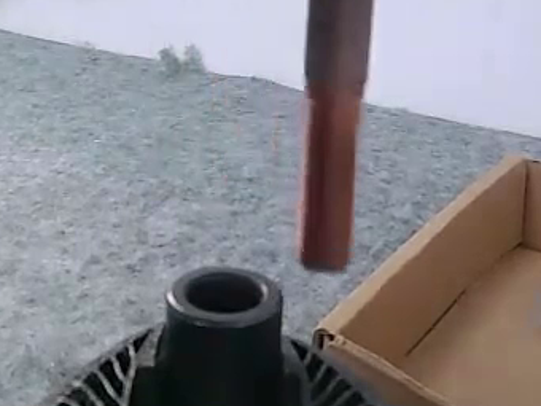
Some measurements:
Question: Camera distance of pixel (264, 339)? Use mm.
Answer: Roughly 114 mm.

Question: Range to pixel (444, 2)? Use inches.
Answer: Estimated at 16.9 in.

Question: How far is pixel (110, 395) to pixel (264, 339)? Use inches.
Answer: Around 1.0 in, point to point.

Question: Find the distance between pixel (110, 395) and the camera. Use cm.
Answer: Maybe 10.7 cm.

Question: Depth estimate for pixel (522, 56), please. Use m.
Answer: Roughly 0.418 m from the viewpoint.

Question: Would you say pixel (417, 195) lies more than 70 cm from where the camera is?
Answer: No

